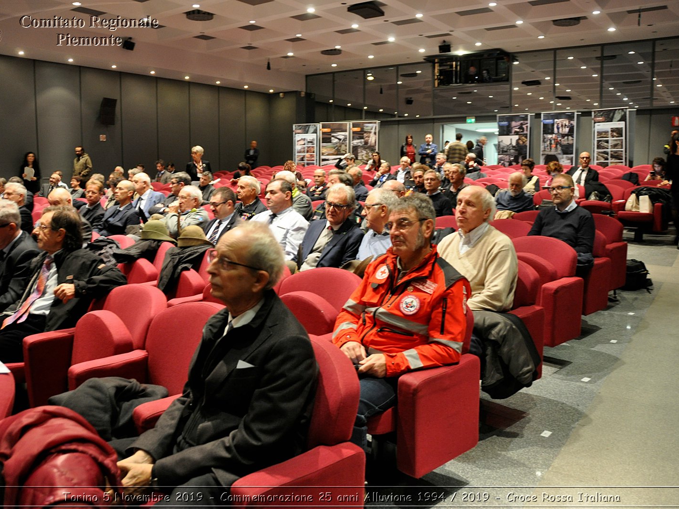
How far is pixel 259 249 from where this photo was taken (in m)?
1.79

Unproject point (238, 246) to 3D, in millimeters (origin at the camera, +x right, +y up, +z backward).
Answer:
(-328, 25, -1783)

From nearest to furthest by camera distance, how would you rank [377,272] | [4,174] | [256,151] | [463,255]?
[377,272], [463,255], [4,174], [256,151]

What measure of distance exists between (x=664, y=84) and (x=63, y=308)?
1457 centimetres

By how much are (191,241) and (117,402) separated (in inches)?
75.9

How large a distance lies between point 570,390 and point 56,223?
3346 mm

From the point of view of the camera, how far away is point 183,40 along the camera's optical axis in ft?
47.8

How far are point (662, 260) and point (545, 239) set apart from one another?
13.7 ft

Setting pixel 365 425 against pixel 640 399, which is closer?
pixel 365 425

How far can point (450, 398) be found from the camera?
231cm

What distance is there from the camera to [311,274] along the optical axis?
3085mm

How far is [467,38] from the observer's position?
1367 cm

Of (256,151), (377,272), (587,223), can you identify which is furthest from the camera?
(256,151)

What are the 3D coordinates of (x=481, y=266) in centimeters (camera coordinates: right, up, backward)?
(82, -7, -317)

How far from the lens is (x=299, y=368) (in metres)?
1.62

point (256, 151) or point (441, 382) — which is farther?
point (256, 151)

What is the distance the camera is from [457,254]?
3.32 m

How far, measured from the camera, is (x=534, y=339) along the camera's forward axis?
10.6 ft

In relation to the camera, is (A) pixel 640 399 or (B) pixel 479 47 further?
(B) pixel 479 47

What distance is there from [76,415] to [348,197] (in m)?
2.85

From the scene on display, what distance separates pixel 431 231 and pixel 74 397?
164 cm

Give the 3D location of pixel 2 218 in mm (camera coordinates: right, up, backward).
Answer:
(-2232, 240, -3626)

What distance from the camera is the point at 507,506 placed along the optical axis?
2.33 meters
